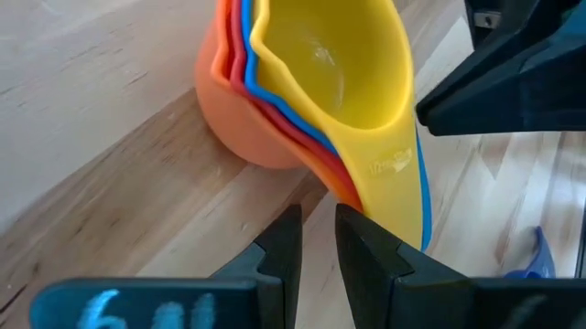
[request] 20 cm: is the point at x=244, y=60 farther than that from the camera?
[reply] No.
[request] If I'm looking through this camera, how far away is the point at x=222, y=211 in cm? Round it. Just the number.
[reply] 14
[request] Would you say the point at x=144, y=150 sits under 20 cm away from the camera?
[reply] Yes.
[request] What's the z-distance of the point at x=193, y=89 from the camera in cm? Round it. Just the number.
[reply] 14
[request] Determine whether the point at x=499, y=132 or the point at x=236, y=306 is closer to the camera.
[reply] point at x=236, y=306
